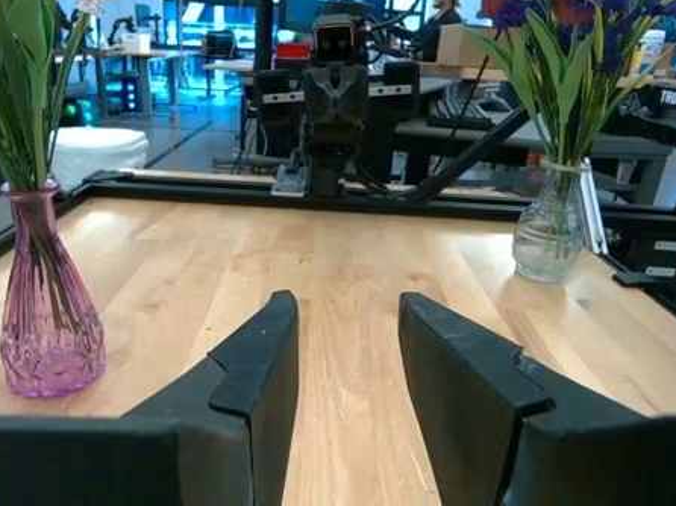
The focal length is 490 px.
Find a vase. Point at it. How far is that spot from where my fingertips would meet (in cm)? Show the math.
Where the fingertips would meet: pixel (351, 324), depth ≈ 11.0 cm
Vase: pixel (53, 346), depth ≈ 33.0 cm
Forward = object depth - fingertip depth = 33.0 - 11.0 = 22.0 cm
Right of the fingertips ≈ -18.1 cm
Down from the fingertips ≈ 5.4 cm
Total distance = √(forward² + right² + down²) = √(22.0² + (-18.1)² + 5.4²) = 29.0 cm
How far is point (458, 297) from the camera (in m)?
0.51
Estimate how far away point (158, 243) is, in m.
0.60
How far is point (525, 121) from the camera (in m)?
0.69
